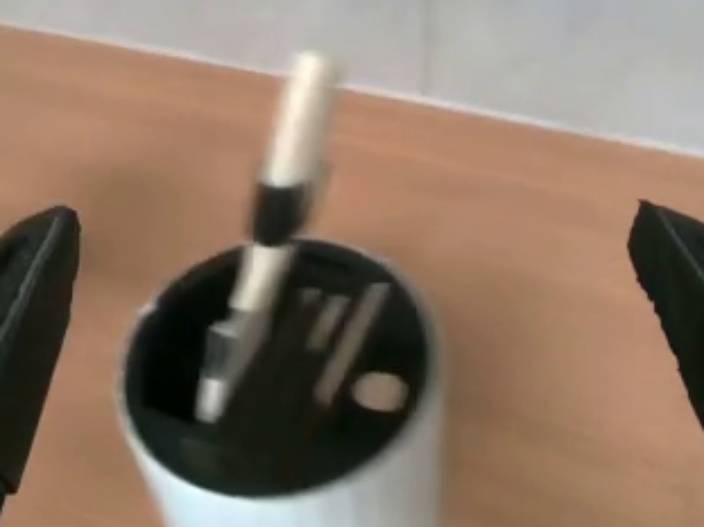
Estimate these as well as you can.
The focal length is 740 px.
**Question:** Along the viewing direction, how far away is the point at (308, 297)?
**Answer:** 340 mm.

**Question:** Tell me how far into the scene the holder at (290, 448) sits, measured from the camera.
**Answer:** 293 mm.

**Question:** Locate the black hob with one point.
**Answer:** No black hob in view.

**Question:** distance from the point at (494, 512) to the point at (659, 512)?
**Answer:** 102 mm.

